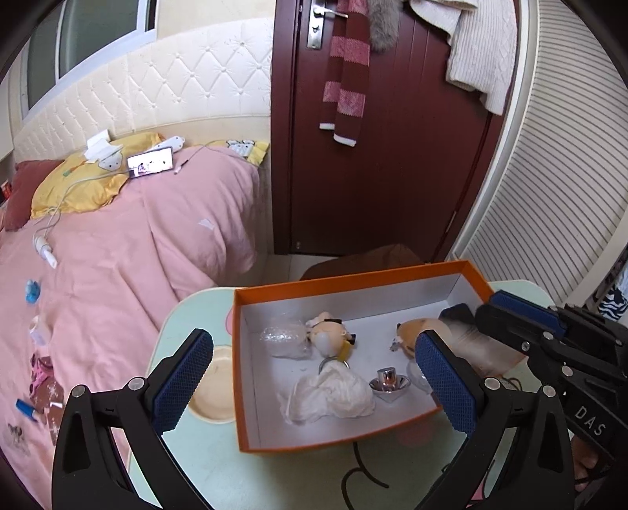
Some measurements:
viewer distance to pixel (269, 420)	16.4 centimetres
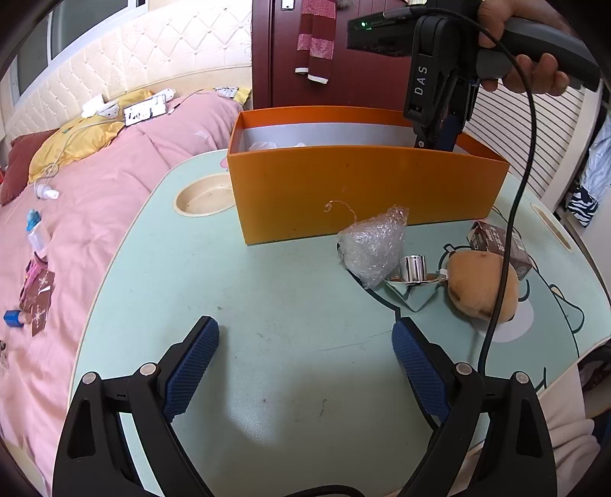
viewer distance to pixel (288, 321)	12.3 centimetres
